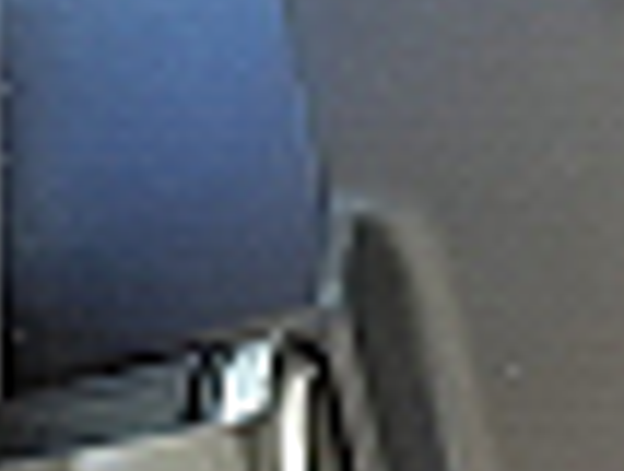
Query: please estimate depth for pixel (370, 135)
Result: 433 millimeters.
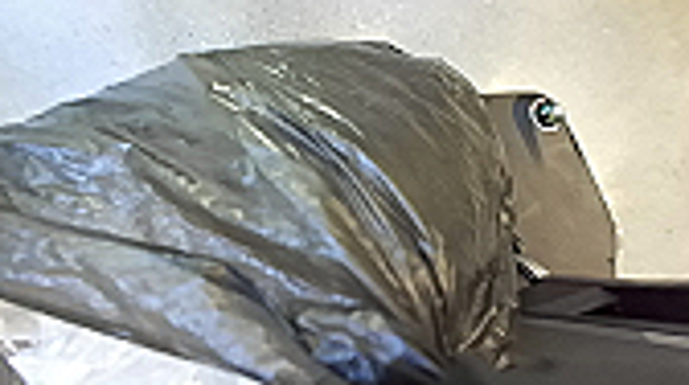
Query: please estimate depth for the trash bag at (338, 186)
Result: 142 millimeters.
